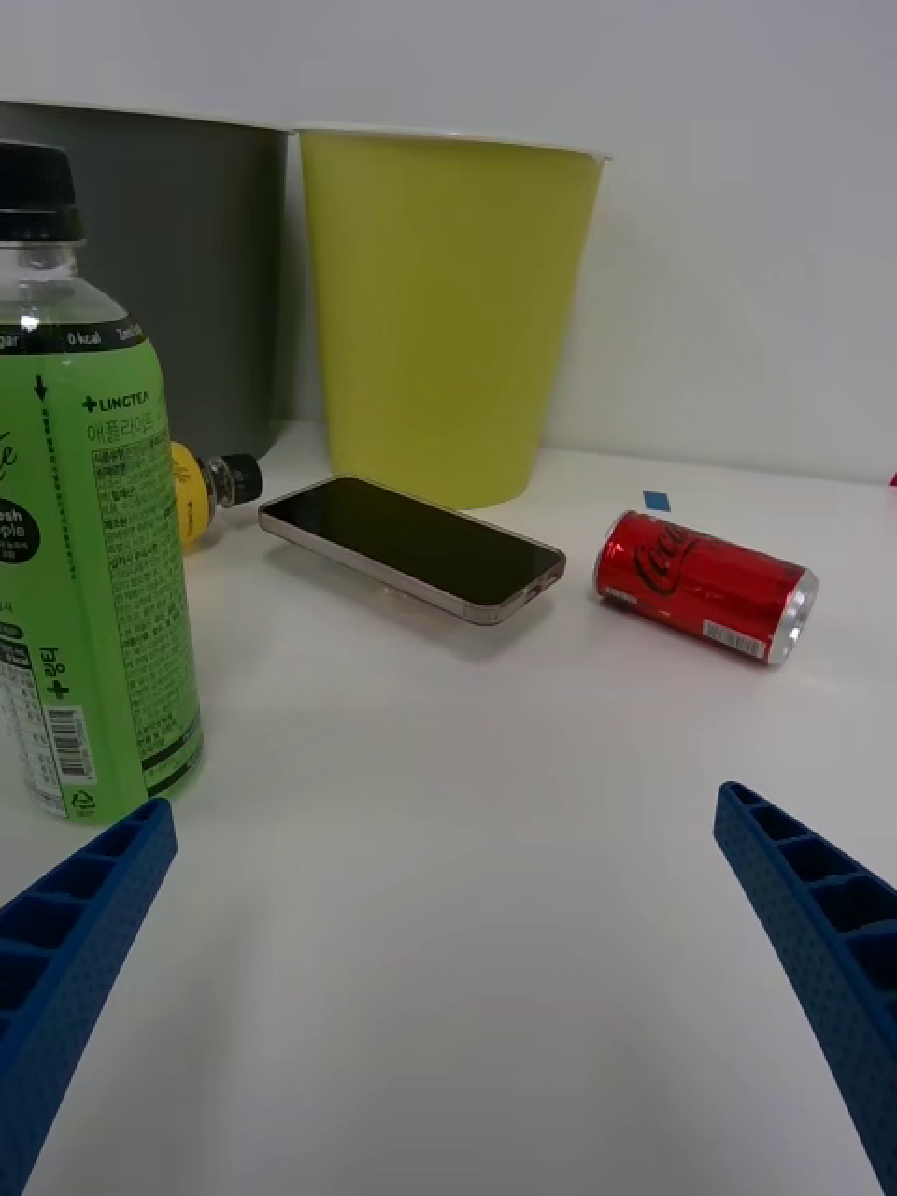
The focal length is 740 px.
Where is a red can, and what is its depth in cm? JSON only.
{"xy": [765, 608], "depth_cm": 35.7}
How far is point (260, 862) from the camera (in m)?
0.250
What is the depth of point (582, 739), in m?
0.319
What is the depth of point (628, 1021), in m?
0.212
